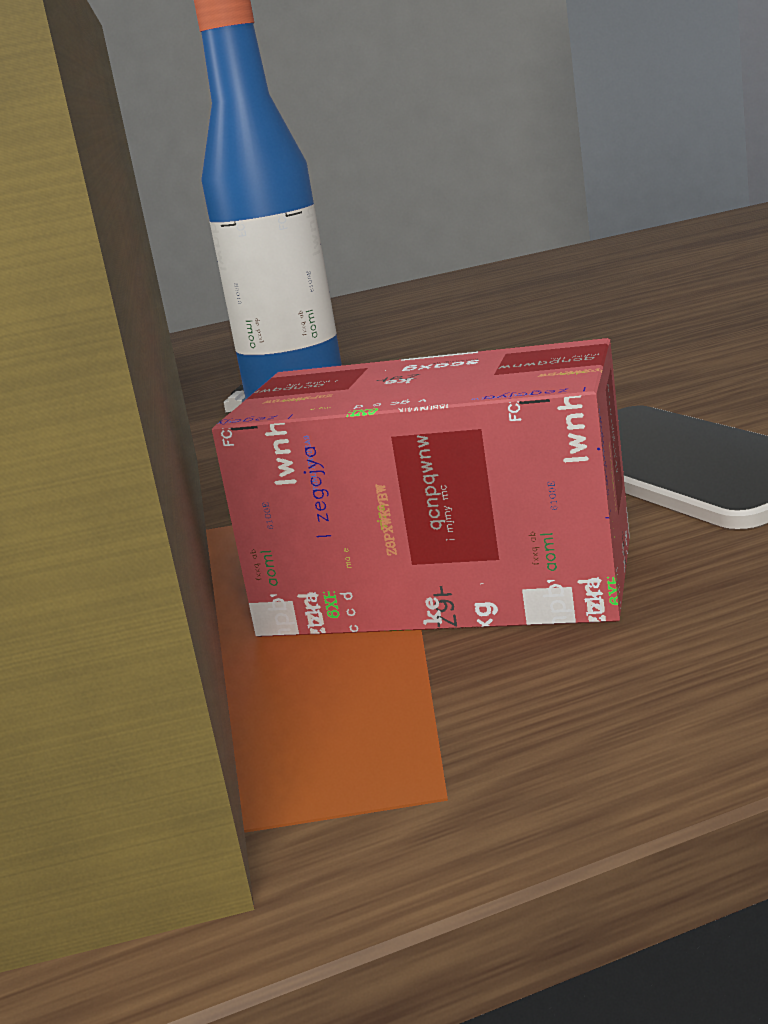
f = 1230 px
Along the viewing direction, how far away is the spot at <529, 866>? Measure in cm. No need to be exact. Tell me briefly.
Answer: 29 cm from the camera.
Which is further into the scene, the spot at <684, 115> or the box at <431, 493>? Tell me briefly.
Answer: The spot at <684, 115> is further.
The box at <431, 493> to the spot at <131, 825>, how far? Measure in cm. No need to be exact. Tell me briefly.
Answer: I'd say 16 cm.
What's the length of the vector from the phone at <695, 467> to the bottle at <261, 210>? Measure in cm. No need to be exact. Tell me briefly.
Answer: About 30 cm, straight-line.
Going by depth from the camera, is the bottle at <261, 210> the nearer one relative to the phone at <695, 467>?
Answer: nope
